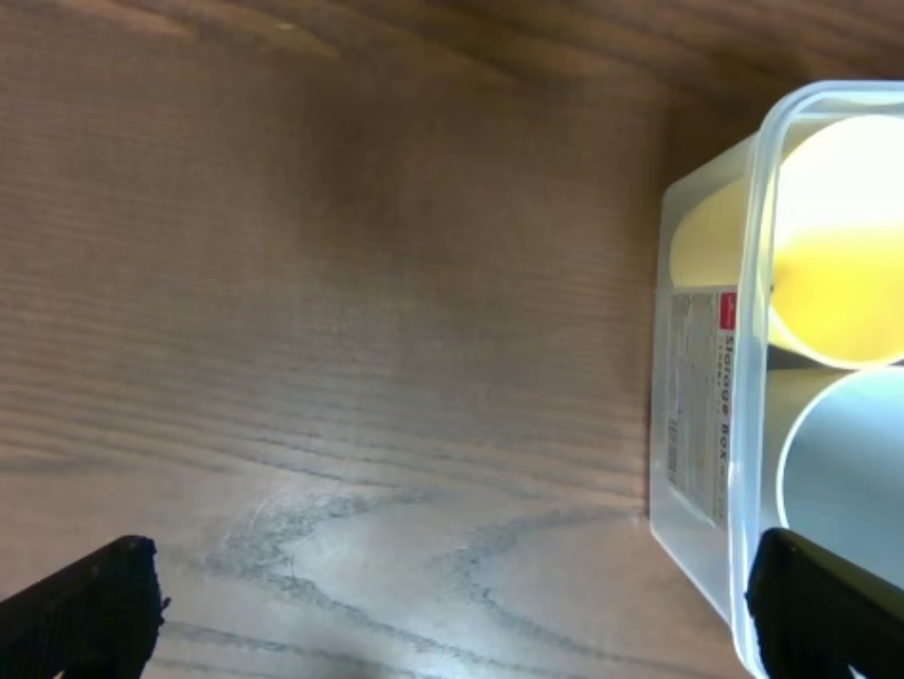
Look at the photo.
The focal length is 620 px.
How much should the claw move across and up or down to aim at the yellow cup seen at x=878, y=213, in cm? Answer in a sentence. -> Move 15.3 centimetres right and 1.9 centimetres up.
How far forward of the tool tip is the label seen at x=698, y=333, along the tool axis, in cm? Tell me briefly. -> Close to 13.4 centimetres.
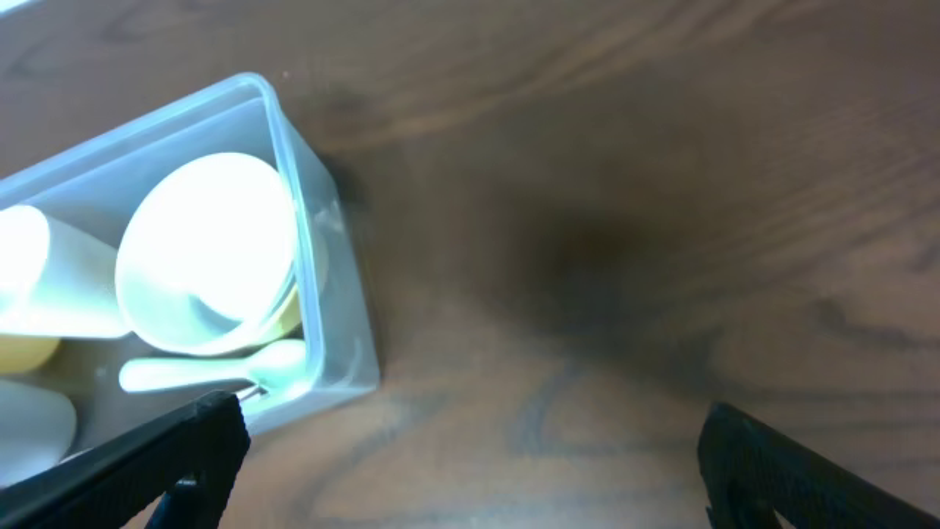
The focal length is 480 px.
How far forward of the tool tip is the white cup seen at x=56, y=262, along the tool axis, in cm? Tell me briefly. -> Close to 17.4 centimetres.
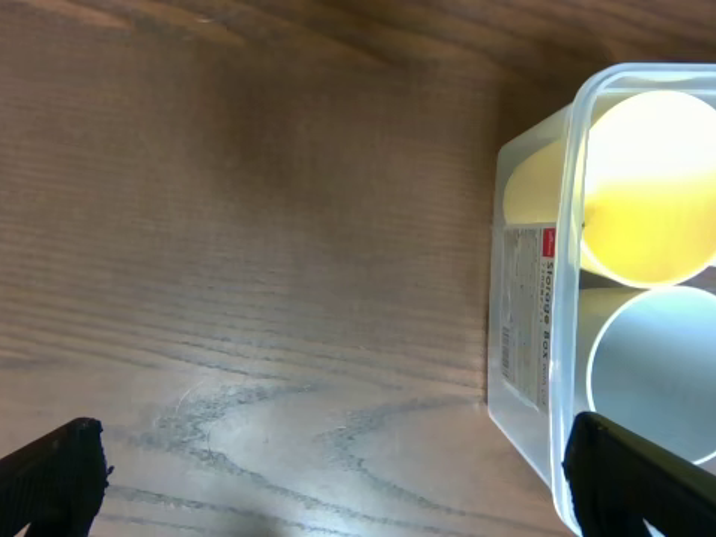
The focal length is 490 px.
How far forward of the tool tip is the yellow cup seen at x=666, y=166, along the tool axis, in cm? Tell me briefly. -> Close to 14.4 centimetres.
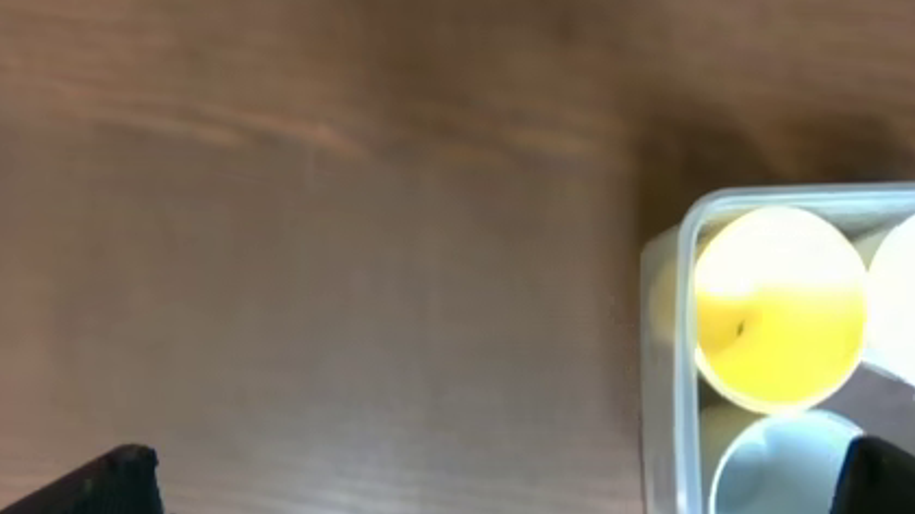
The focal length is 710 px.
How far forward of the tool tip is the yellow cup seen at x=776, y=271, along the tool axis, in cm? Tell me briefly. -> Close to 21.6 centimetres.
